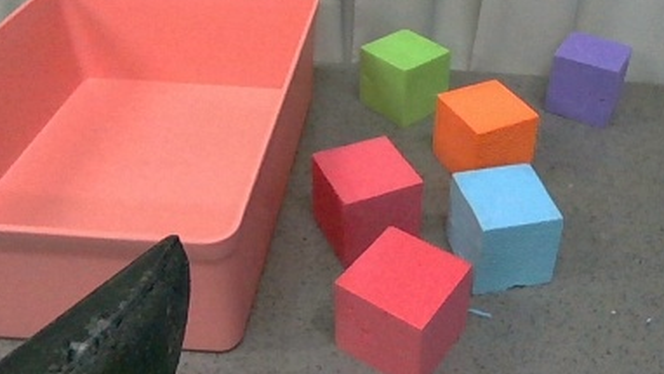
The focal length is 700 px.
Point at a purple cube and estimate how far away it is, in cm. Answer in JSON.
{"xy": [590, 65], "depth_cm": 63.1}
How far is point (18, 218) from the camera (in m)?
0.51
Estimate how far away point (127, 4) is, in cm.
63.7
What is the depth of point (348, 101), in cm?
67.4
